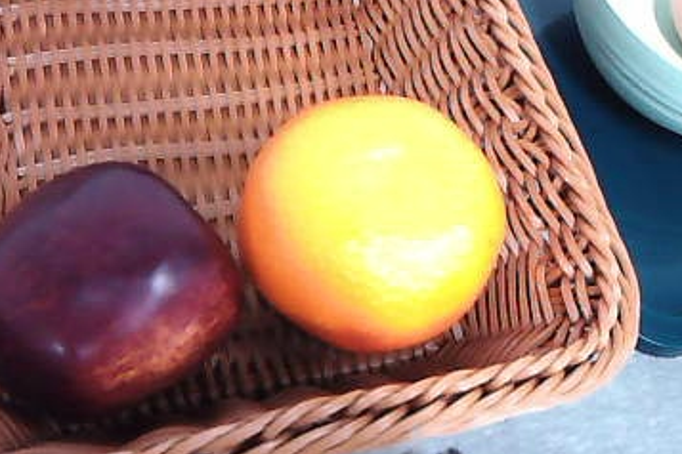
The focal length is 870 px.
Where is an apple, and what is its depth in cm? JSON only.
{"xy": [100, 290], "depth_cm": 20.5}
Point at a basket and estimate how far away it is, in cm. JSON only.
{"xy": [2, 61], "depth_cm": 29.2}
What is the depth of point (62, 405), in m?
0.212
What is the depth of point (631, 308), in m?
0.244
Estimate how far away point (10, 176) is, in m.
0.274
